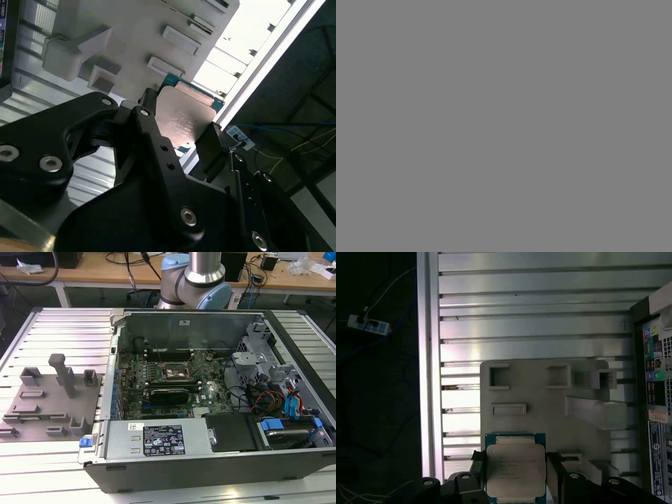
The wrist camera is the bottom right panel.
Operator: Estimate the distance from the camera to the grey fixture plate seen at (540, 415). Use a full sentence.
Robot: The distance from the camera to the grey fixture plate seen at (540, 415) comes out to 13.6 inches.
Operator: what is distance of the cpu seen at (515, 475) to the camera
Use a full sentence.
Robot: The cpu seen at (515, 475) appears at a camera distance of 5.7 inches.
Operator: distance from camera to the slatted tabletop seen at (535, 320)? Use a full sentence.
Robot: The camera sees the slatted tabletop seen at (535, 320) at a depth of 14.1 inches.
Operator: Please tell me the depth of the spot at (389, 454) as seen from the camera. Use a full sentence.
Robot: The spot at (389, 454) has a depth from the camera of 45.8 inches.
